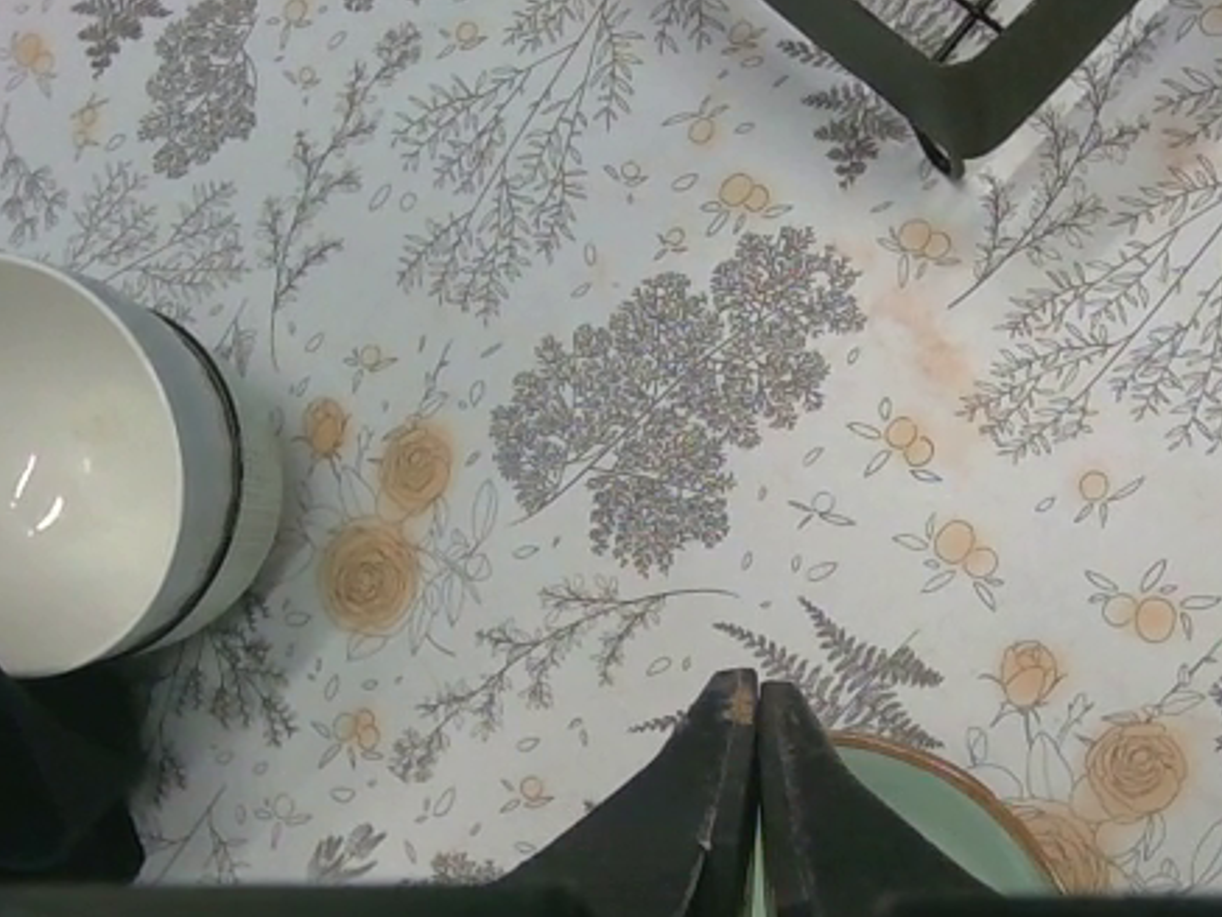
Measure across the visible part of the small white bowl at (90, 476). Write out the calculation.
Real size ≈ 10.5 cm
Edge pixels: (88, 280), (88, 663)
Apparent size = 663 - 280 = 383 px
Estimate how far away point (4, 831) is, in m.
0.30
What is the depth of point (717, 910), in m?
0.08
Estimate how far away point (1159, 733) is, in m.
0.31
